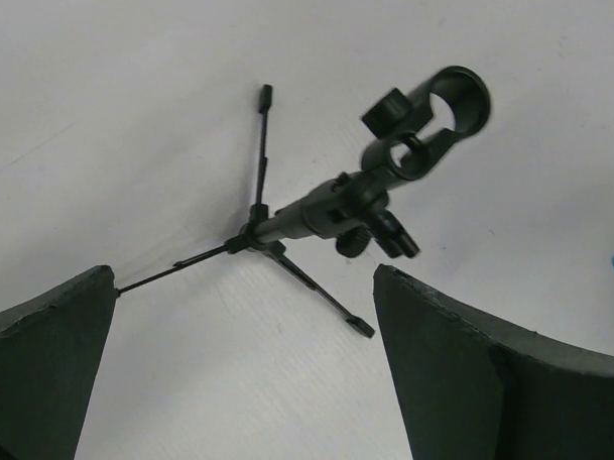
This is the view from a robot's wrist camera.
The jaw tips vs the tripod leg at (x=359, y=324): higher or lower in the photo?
higher
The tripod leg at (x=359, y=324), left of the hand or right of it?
right
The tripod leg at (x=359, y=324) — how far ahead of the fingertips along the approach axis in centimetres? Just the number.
7.8
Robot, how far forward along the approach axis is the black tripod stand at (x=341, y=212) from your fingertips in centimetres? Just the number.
2.2
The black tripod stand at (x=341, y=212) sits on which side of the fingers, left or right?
right
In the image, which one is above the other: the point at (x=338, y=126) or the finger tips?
the point at (x=338, y=126)
